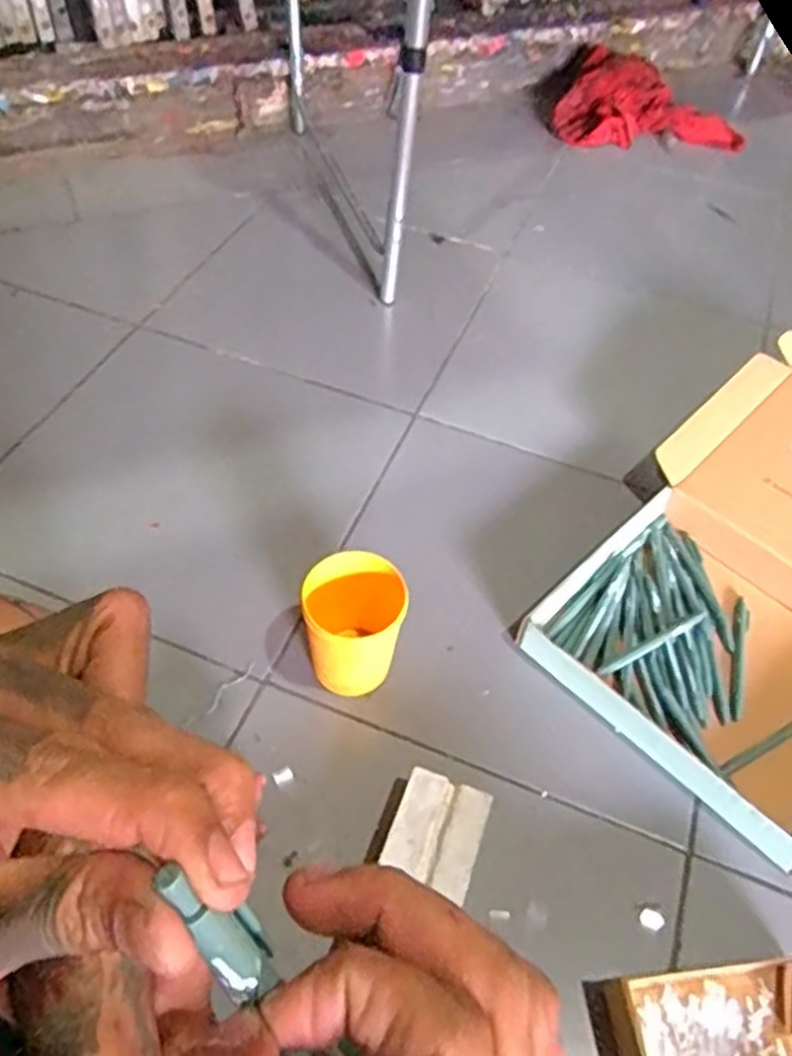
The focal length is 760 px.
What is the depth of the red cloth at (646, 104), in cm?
139.4
